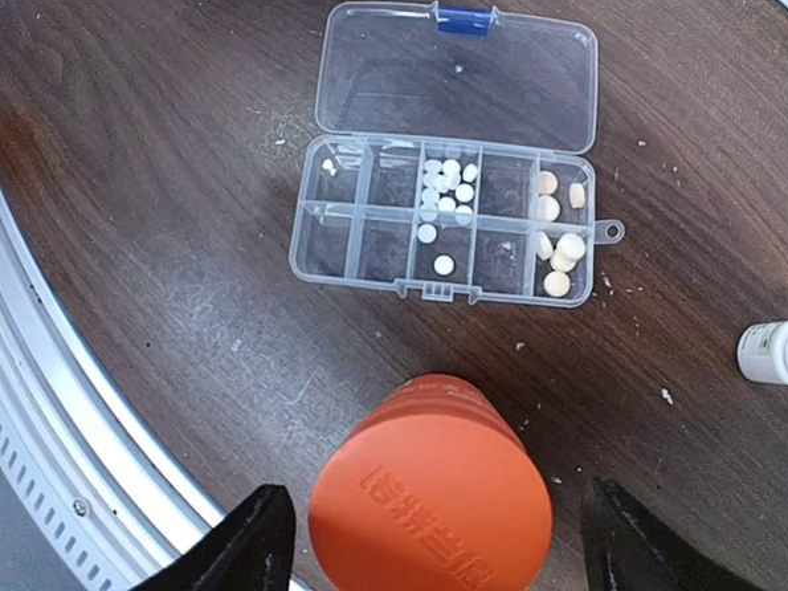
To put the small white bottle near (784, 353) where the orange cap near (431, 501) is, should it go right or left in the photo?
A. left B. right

A

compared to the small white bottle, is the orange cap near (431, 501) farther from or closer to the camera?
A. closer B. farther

A

